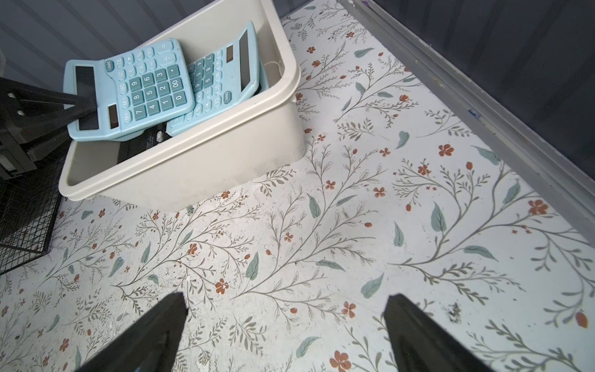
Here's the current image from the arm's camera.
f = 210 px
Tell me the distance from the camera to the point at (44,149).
approx. 8.7 inches
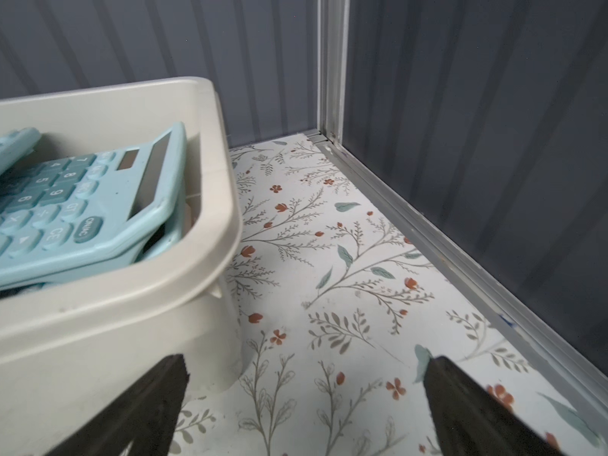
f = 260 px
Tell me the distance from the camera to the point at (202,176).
approx. 4.4 inches
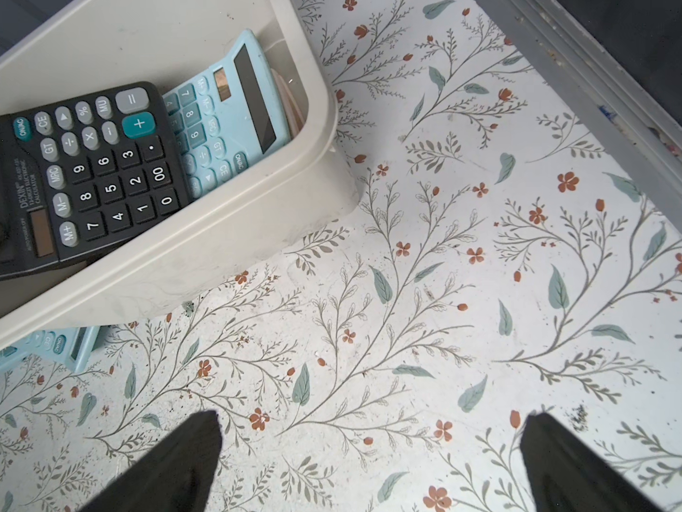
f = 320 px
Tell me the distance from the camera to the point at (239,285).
approx. 13.7 inches
